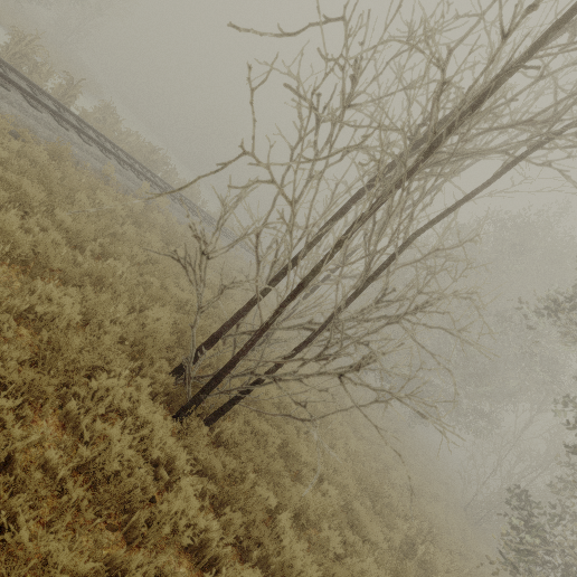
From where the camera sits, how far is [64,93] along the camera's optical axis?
14671mm

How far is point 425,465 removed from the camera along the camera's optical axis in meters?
21.2

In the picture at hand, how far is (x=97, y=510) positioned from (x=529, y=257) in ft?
78.3

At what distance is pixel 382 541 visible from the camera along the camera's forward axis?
8.62 m

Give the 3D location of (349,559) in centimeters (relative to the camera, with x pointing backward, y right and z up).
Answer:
(-673, 110, -497)

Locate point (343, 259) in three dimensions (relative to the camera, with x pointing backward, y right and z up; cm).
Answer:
(-621, 94, 50)

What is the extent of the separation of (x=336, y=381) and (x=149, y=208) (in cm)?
1199

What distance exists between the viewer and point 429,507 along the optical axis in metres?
13.7

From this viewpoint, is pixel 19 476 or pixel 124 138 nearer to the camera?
pixel 19 476

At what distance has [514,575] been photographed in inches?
439

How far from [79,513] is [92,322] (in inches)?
116

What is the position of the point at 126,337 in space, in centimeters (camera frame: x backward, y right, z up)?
(-579, -267, -79)

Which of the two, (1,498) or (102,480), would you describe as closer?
(1,498)

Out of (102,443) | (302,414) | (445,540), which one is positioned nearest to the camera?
(102,443)

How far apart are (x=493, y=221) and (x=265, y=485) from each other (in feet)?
69.3

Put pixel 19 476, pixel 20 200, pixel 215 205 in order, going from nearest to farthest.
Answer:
pixel 19 476 → pixel 20 200 → pixel 215 205

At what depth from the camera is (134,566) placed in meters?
3.03

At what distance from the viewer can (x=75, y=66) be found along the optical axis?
3066cm

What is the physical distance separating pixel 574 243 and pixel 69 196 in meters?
25.6

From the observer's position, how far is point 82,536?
3362 mm

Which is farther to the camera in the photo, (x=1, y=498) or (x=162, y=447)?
(x=162, y=447)

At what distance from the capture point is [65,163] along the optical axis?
8810 mm

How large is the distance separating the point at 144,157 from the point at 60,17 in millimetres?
22386
